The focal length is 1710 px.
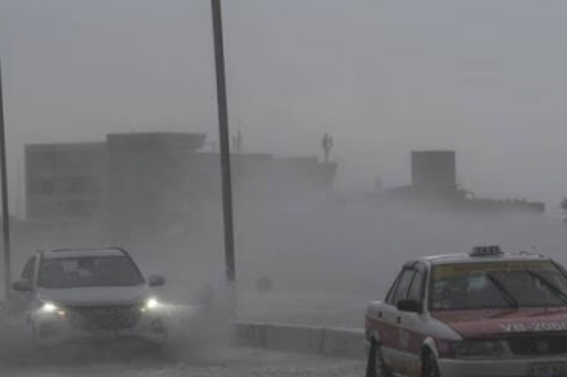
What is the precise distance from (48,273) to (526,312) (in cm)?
1327

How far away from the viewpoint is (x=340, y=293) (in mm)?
76238

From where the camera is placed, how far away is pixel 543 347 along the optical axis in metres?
16.0

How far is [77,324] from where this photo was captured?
27.1 meters

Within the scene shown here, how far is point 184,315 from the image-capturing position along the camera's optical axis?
31.1 metres

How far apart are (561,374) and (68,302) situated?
12.8m

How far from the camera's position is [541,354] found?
629 inches

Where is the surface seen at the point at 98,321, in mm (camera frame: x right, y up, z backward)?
(-2954, -2124, -27171)

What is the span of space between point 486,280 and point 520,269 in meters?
0.41

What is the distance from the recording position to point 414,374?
56.8 ft

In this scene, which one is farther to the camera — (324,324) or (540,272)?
(324,324)

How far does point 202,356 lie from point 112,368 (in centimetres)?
287

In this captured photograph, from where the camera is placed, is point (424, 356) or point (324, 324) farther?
point (324, 324)

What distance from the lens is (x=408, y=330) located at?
1752cm

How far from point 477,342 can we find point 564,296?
168 cm

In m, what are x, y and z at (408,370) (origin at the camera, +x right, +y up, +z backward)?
(1.30, -1.88, -17.65)

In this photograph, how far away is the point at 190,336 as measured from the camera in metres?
31.0

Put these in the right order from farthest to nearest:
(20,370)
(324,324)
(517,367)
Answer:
(324,324) > (20,370) > (517,367)

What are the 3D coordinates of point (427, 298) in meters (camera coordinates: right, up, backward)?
(1.45, -1.11, -17.28)

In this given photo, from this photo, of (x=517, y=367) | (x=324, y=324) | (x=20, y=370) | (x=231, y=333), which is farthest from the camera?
(x=324, y=324)

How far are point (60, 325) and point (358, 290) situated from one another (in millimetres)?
51014

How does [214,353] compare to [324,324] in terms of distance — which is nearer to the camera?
[214,353]

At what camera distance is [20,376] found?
2428 centimetres
